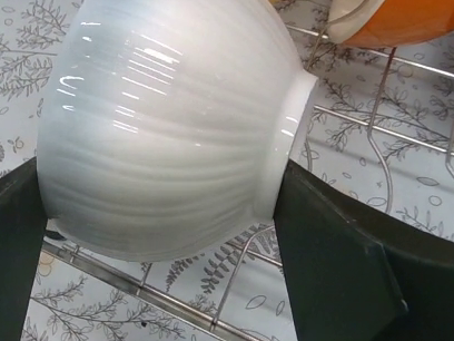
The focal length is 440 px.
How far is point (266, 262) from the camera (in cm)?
25.0
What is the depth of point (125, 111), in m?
0.116
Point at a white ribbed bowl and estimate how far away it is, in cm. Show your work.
Pixel: (178, 93)
Opposite edges: (56, 63), (285, 163)
Apparent span = sqrt((285 - 56)^2 + (163 - 63)^2) = 250 px
Actual span: about 7.3 cm
Distance from the camera = focal length * actual span / apparent span = 440 * 7.3 / 250 = 12.8 cm
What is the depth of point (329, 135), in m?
0.268
